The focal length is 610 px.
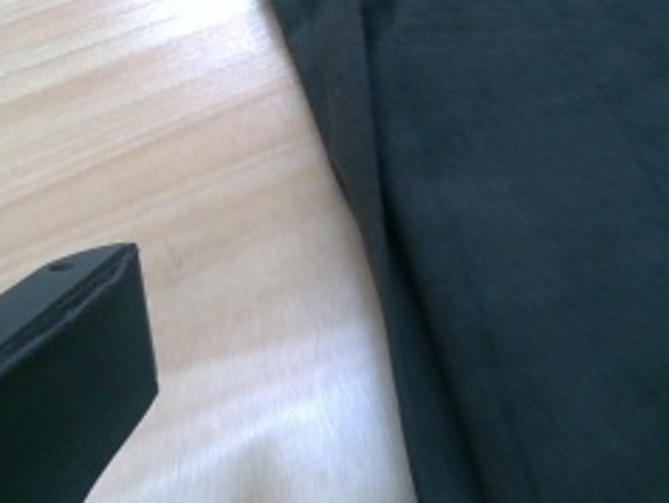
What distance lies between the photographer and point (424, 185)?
0.532ft

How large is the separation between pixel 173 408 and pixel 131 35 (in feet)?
0.414

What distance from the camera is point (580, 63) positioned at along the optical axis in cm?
17.9

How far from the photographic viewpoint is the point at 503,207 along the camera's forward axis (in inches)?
6.22

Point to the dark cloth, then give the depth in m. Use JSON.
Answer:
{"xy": [659, 148], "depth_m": 0.164}

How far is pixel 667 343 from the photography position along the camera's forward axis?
0.133 meters

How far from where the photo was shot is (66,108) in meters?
0.196

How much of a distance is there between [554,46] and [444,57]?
0.114 feet

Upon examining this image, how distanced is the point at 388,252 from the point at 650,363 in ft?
0.227

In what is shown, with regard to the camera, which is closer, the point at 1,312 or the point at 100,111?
the point at 1,312

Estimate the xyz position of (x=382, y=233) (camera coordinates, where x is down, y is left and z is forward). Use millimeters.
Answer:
(-5, -13, 162)

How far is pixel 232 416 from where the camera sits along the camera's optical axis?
14.8cm

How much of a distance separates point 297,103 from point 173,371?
89mm

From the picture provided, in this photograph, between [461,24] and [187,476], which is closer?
[187,476]

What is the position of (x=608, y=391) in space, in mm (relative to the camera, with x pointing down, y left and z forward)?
(31, -60, 127)

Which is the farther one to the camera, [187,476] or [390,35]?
[390,35]

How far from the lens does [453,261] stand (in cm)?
14.9

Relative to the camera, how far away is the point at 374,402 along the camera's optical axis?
147mm
